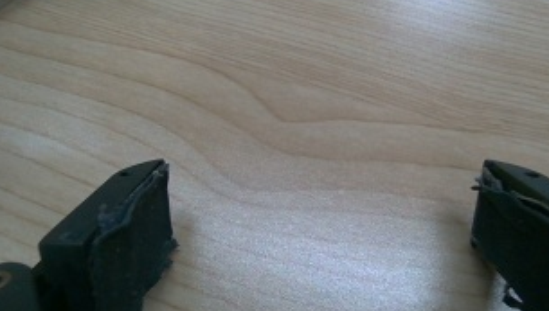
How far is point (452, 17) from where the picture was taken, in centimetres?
Depth: 14.3 cm.
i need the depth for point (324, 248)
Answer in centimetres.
10.4 cm or so.
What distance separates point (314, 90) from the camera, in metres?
0.129 m.
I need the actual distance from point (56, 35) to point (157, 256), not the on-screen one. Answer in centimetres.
Approximately 9.8 cm.
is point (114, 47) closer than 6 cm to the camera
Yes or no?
No.
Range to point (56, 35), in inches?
5.7 in.
